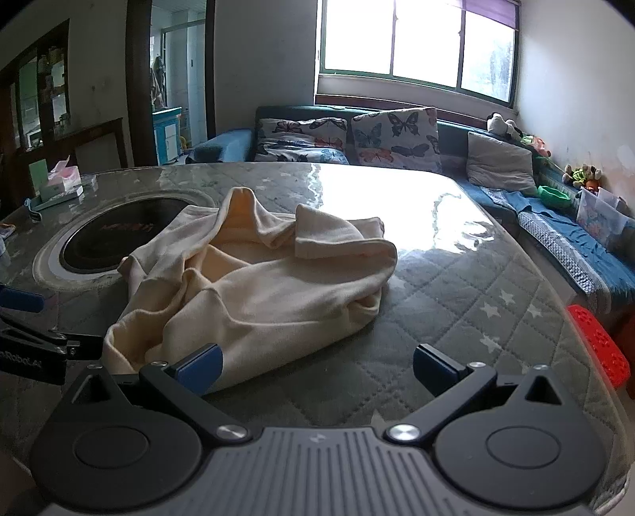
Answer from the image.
depth to the spot at pixel column 179, row 398: 6.7 cm
closer to camera (the spot at pixel column 346, row 64 vs the spot at pixel column 537, row 335): The spot at pixel column 537, row 335
the spot at pixel column 410, row 135 range from camera: 176.7 cm
line length the spot at pixel column 346, row 64 to the spot at pixel column 179, row 398: 303.2 cm
